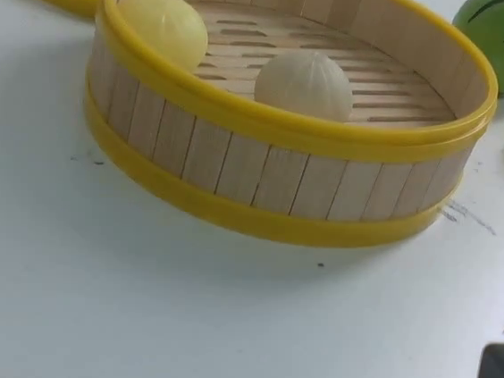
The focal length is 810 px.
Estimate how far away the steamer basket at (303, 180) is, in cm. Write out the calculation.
True size ≈ 19.6 cm
Opposite edges: (93, 46), (471, 149)
Apparent size = √((471 - 93)² + (149 - 46)²) = 392 px
Depth = focal length · true size / apparent size = 810 · 19.6 / 392 = 40.5 cm
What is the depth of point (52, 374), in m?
0.30
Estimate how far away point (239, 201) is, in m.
0.38
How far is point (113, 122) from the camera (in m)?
0.41
